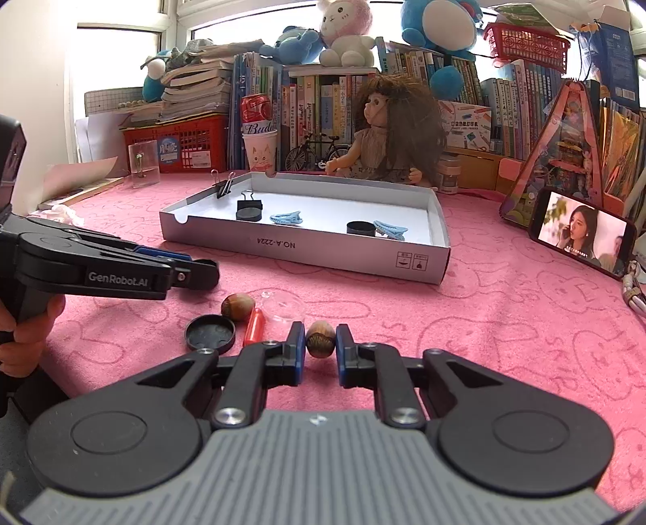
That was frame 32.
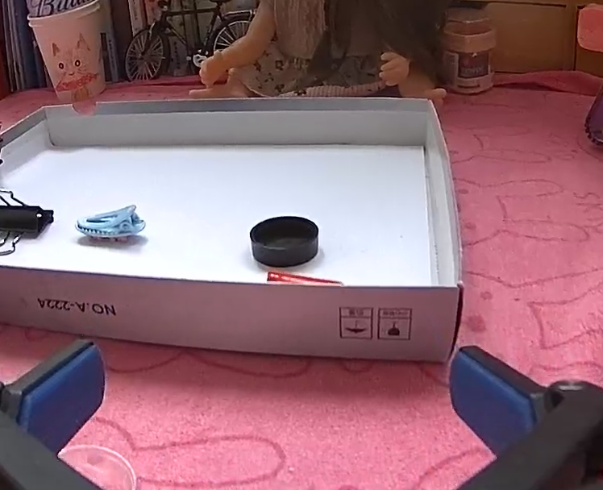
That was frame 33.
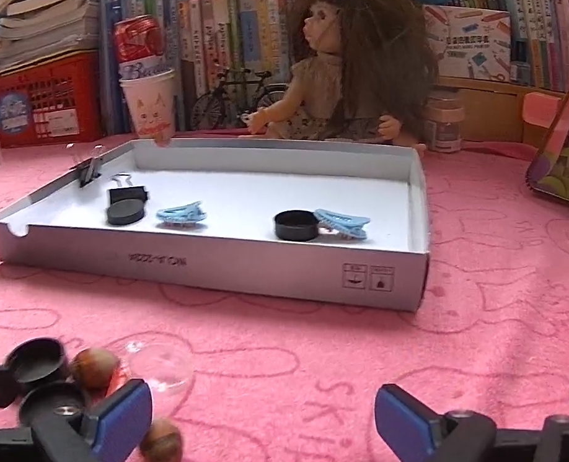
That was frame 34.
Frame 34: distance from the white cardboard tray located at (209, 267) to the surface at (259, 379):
8.1 cm.
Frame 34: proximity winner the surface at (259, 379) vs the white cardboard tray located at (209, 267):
The surface at (259, 379).
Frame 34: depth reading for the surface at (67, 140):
69.7 cm.
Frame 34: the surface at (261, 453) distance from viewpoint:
16.0 cm.
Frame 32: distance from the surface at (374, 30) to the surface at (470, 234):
58.3 cm.
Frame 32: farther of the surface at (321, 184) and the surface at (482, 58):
The surface at (482, 58).
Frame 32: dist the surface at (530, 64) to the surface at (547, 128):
29.9 cm.
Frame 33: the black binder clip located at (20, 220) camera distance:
31.6 cm.
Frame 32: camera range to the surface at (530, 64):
42.8 cm.
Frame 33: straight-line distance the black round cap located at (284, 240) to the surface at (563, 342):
14.2 cm.
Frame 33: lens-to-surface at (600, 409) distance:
8.2 cm.
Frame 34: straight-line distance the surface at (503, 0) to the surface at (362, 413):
59.7 cm.
